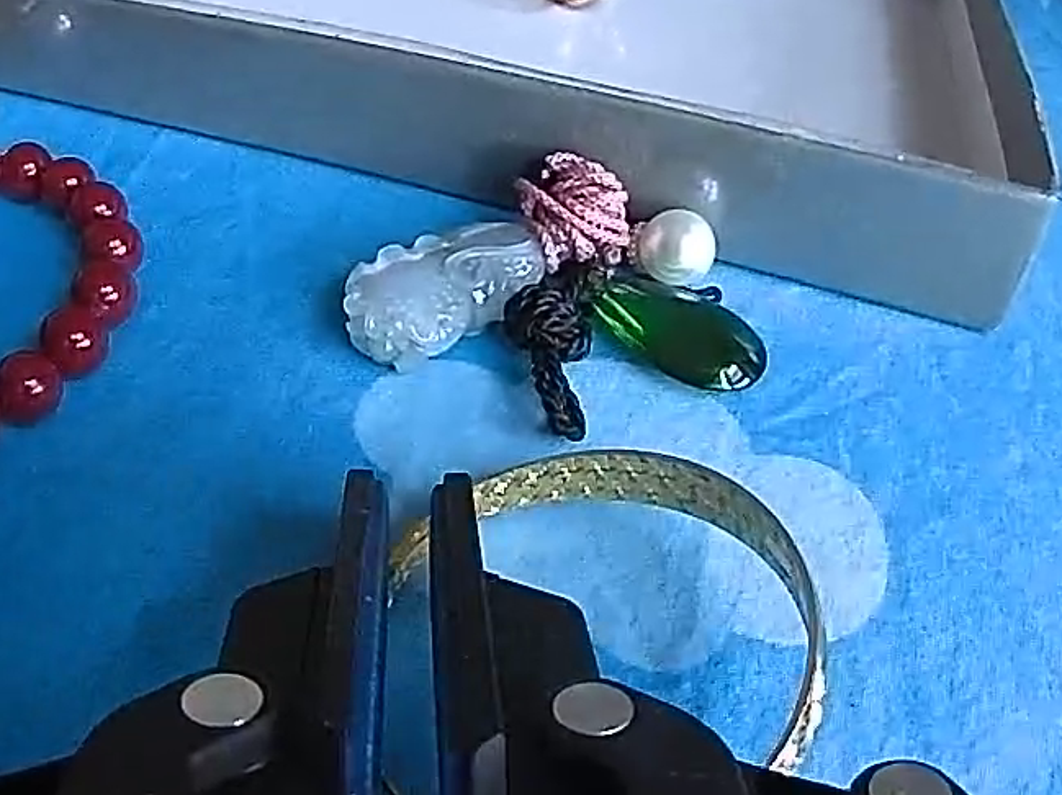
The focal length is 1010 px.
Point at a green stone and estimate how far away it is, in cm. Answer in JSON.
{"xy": [661, 323], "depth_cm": 16.4}
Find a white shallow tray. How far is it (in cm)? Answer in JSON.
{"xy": [807, 71], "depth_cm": 24.4}
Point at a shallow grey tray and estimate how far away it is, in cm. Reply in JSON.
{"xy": [897, 226], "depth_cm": 16.5}
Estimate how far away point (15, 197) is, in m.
0.196
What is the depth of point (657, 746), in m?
0.073
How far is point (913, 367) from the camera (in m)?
0.165
